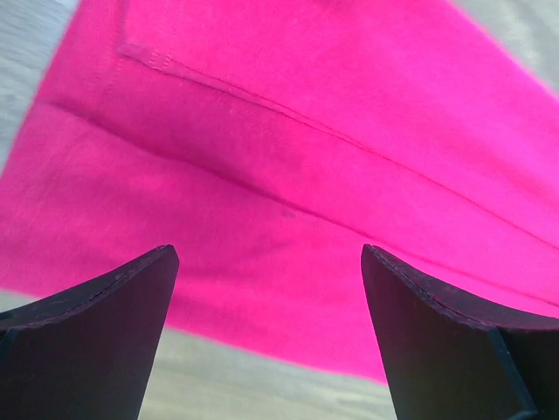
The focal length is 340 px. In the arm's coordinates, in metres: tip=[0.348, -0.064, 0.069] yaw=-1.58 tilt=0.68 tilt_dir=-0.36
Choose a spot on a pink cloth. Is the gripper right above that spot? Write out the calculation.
Pink cloth: pixel (266, 137)
Going straight down, the gripper lands at: (248, 221)
Gap right in the picture ≈ 0.011 m
Gap up in the picture ≈ 0.047 m
Picture right, in the arm's axes = (cos(yaw), sin(yaw)) = (cos(-1.58), sin(-1.58)) = (-0.009, -1.000)
Picture up, in the arm's axes = (-sin(yaw), cos(yaw)) = (1.000, -0.009)
Move = gap right · picture right + gap up · picture up = 0.011 · (-0.009, -1.000) + 0.047 · (1.000, -0.009) = (0.047, -0.011) m
Target = tip + move = (0.348, -0.064) + (0.047, -0.011) = (0.395, -0.075) m
Distance to move = √(0.047² + (-0.011)²) = 0.048 m
Lined up (within 0.02 m)? 0.048 ≥ 0.02, so no
